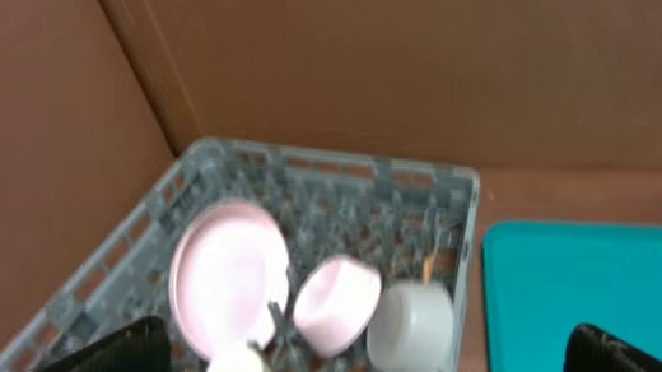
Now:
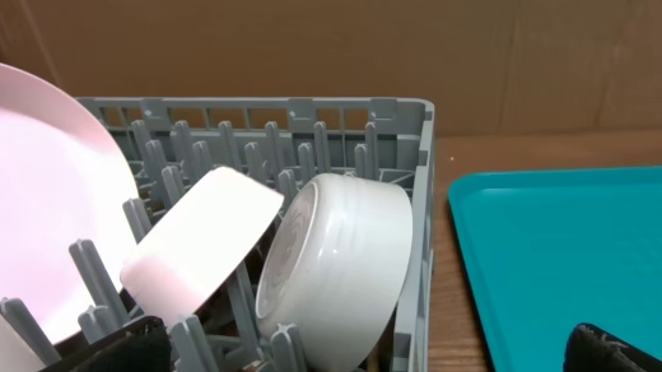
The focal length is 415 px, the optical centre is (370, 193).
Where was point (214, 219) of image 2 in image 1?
[348, 304]
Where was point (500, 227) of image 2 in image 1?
[517, 272]
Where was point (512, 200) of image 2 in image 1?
[530, 247]
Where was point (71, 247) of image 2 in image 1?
[268, 305]
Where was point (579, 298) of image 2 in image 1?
[556, 338]
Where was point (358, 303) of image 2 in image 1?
[424, 368]
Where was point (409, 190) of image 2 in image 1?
[456, 236]
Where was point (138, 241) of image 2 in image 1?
[291, 291]
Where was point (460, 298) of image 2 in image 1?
[481, 329]
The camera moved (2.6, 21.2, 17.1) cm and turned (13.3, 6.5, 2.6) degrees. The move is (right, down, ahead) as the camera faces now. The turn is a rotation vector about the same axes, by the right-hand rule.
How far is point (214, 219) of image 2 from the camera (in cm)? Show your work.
In image 1: (348, 304)
Lens distortion: small
With the camera's turn undone = (348, 304) rotated by (-13.3, -6.5, -2.6) degrees = (304, 421)
Disparity in y = 421 - 219 = 202 px
Pixels from centre = 421 - 193 = 228 px
Depth = (focal length · move down - pixels from centre · move ahead) / disparity = (415 · 21.2 - 228 · 17.1) / 202 = (8798 - 3898.8) / 202 = 4899.2 / 202 = 24.3 cm
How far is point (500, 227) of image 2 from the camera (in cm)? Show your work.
In image 1: (517, 272)
Lens distortion: small
With the camera's turn undone = (517, 272) rotated by (-13.3, -6.5, -2.6) degrees = (480, 368)
Disparity in y = 368 - 227 = 141 px
Pixels from centre = 368 - 193 = 175 px
Depth = (focal length · move down - pixels from centre · move ahead) / disparity = (415 · 21.2 - 175 · 17.1) / 141 = (8798 - 2992.5) / 141 = 5805.5 / 141 = 41.2 cm
